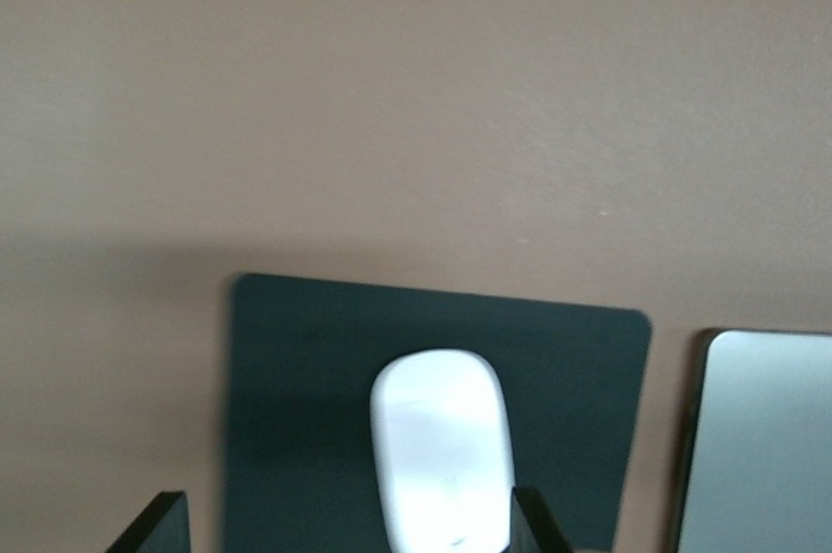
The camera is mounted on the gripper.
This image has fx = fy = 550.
1. how far ahead along the gripper direction is the mouse at (442, 459)
A) 4 inches
B) 13 inches
C) 7 inches
A)
2. For alignment with the mouse at (442, 459), is a rightward move of the end effector required?
A) No
B) Yes
B)
